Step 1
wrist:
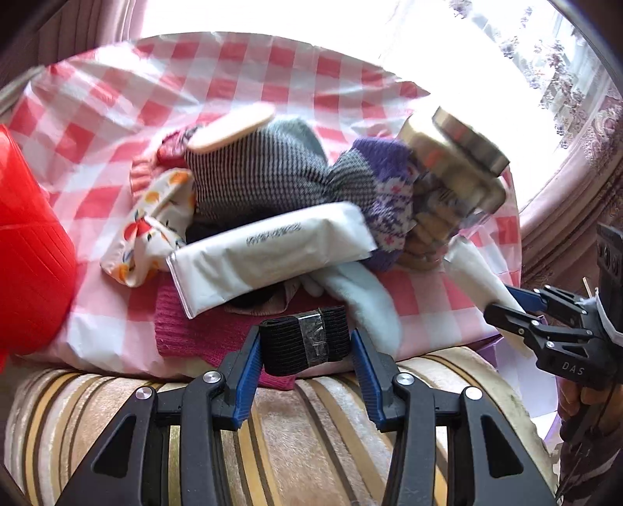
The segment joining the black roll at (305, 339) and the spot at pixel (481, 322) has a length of 27.5 cm.
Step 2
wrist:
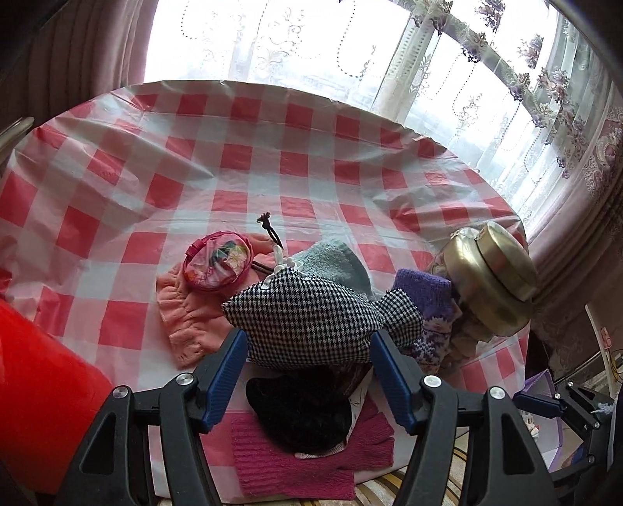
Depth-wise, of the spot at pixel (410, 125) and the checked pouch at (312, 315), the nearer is the checked pouch at (312, 315).
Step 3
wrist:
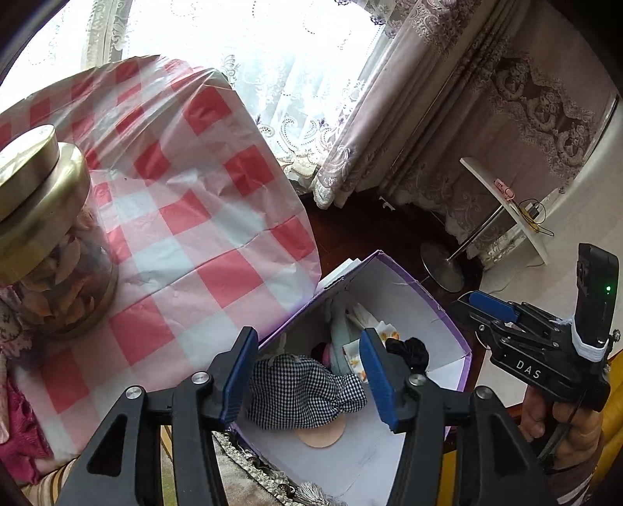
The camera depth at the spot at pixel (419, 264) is 142.6 cm.
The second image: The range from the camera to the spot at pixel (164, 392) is 6.4 cm.
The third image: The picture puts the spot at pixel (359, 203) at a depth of 156.4 cm.
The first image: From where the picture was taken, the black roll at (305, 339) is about 10.4 cm away.
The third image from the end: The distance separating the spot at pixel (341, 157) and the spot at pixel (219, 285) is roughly 14.1 cm.
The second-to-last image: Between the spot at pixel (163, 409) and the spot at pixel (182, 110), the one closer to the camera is the spot at pixel (163, 409).
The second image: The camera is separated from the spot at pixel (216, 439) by 15.8 cm.
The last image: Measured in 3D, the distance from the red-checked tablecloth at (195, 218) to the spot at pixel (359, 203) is 143.2 cm.
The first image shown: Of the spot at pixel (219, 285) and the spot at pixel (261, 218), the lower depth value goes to the spot at pixel (219, 285).
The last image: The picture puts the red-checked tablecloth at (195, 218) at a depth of 27.5 cm.
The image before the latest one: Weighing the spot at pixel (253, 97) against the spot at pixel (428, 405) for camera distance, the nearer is the spot at pixel (428, 405).
